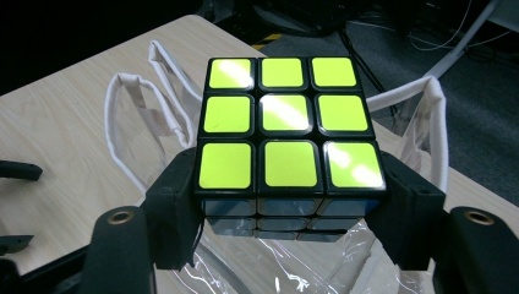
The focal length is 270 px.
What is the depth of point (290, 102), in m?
0.09
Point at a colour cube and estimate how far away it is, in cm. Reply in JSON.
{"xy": [289, 181], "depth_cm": 7.5}
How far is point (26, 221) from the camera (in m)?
0.30
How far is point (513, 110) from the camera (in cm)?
139.8
